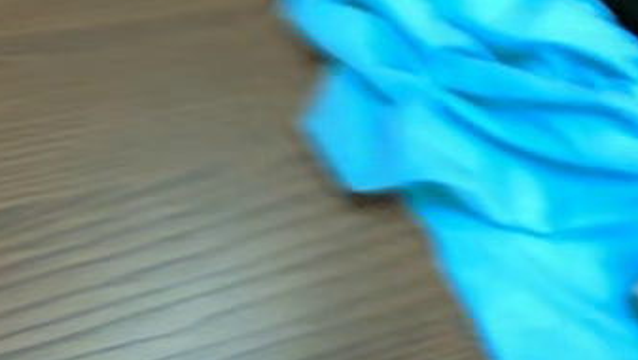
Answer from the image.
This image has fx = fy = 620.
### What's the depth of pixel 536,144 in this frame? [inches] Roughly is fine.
approx. 12 inches

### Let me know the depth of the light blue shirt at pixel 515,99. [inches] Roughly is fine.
approx. 12 inches

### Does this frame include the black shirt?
no

